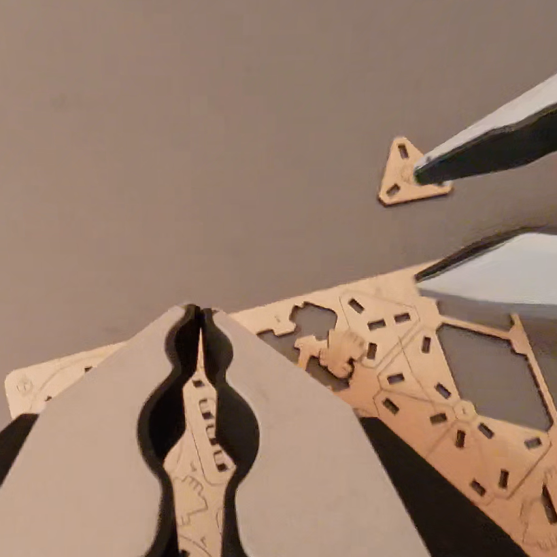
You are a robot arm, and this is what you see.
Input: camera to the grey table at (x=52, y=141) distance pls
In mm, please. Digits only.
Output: 213
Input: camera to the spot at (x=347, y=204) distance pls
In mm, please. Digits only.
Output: 225
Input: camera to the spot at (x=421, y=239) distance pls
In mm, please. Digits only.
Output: 225
